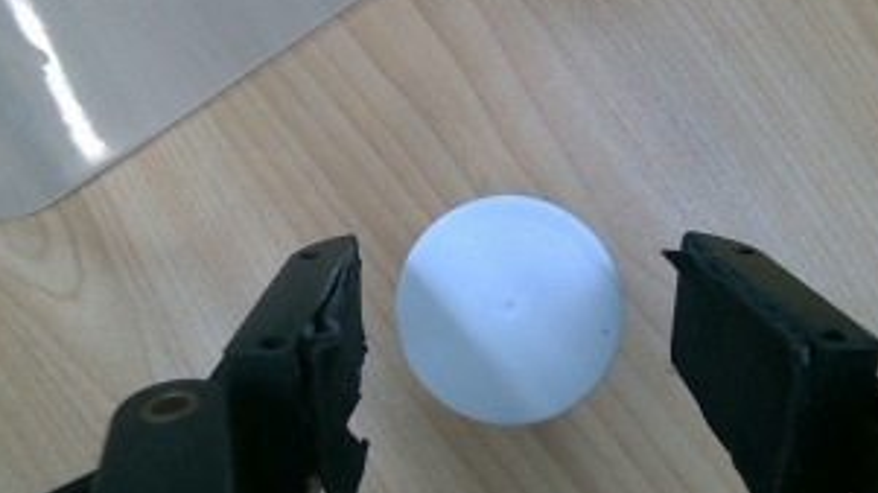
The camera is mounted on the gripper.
[request] How wide should I open the fingers to get around the white ball?
[a] 39 mm [b] 83 mm
[reply] [a]
